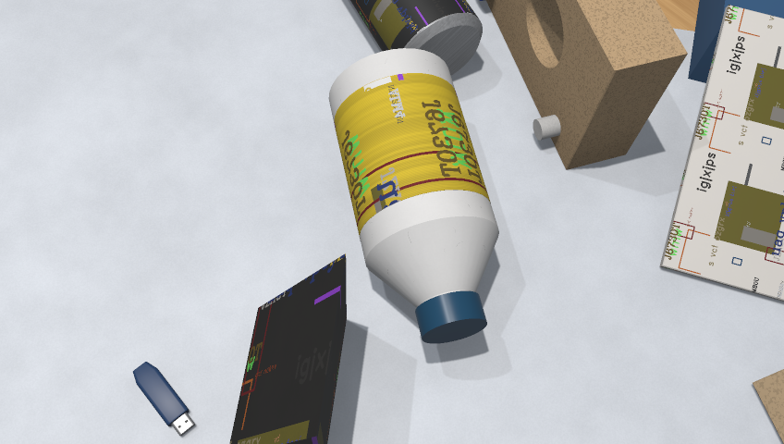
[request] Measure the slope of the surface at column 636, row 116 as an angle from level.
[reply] 90 degrees
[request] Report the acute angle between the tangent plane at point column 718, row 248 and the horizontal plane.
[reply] 20 degrees
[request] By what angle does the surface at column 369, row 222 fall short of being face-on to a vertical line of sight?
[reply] 62 degrees
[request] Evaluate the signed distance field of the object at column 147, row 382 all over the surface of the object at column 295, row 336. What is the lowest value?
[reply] 1.7cm
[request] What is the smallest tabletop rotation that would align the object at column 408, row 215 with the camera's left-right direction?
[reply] 77 degrees
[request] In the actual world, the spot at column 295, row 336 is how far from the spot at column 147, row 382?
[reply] 8.2cm
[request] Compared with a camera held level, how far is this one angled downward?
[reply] 63 degrees
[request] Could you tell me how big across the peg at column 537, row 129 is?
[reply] 1.2cm
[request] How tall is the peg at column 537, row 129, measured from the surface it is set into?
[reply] 1.1cm
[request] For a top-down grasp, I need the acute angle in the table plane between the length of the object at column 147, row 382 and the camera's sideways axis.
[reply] 49 degrees
